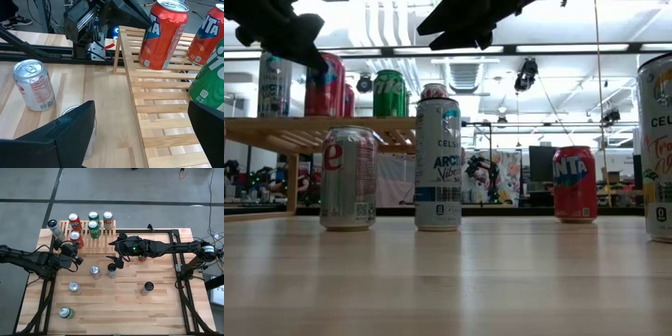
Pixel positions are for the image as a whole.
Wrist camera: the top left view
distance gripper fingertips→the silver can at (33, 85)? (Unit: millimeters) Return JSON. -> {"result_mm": 292}
